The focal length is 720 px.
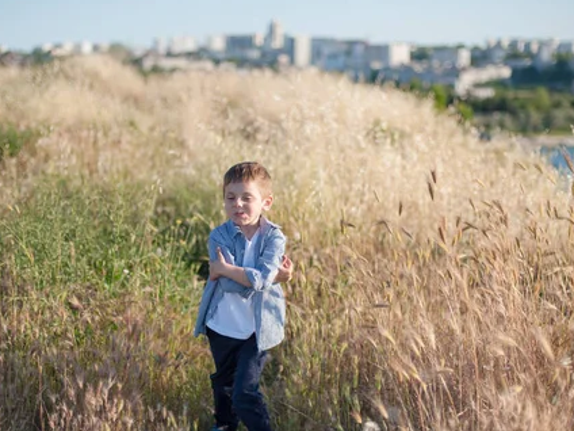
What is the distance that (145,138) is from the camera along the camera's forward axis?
849cm

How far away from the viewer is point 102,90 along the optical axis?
1487 cm

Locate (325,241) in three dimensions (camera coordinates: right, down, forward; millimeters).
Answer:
(255, 176, 4777)

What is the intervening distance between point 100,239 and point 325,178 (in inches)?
77.9

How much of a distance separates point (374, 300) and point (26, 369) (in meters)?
1.61

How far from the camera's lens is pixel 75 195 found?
14.9 feet

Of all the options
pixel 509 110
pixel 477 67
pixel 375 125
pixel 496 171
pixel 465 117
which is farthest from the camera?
pixel 477 67

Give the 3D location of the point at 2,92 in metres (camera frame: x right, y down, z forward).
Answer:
(-4.33, -1.86, 10.80)

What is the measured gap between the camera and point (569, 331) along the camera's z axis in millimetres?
2752

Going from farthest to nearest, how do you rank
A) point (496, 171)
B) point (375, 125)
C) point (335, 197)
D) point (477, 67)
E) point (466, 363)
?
point (477, 67), point (375, 125), point (496, 171), point (335, 197), point (466, 363)

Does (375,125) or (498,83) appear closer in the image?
(375,125)

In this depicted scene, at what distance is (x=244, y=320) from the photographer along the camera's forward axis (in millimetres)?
2944

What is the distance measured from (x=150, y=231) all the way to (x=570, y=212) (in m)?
2.85

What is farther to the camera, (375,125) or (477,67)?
(477,67)

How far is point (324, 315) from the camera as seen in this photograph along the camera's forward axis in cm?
364

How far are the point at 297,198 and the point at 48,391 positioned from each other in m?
2.85

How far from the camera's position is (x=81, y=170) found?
6140 mm

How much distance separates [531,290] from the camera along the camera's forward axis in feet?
10.4

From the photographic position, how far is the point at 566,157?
2.92 metres

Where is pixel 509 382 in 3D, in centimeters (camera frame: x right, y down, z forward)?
(80, 60, 261)

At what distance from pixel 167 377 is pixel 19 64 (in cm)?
1652

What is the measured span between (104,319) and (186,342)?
0.46 meters

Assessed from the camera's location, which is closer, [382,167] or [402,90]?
[382,167]
